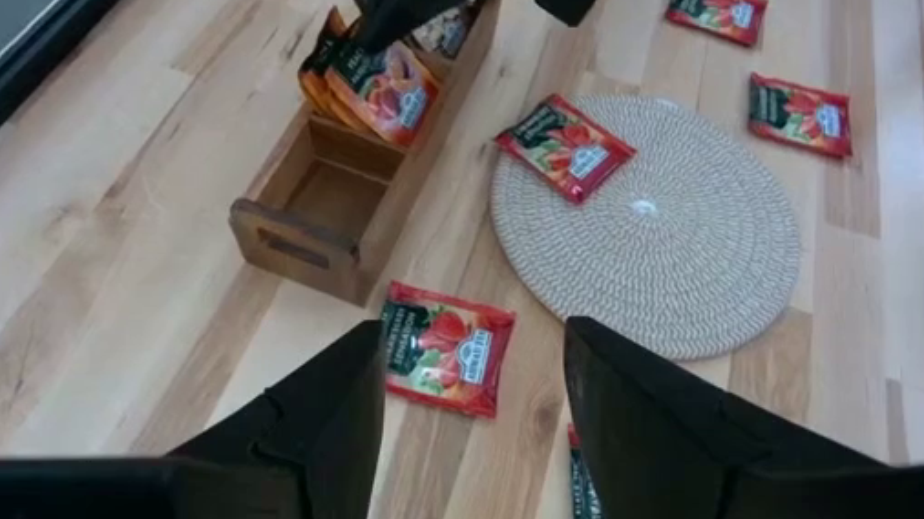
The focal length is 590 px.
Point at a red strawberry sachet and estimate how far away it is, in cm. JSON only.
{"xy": [444, 331], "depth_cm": 33.6}
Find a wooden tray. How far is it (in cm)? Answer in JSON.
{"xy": [302, 201], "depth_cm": 37.1}
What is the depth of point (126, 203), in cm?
37.0
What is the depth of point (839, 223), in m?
0.395
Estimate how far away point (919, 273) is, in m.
0.379
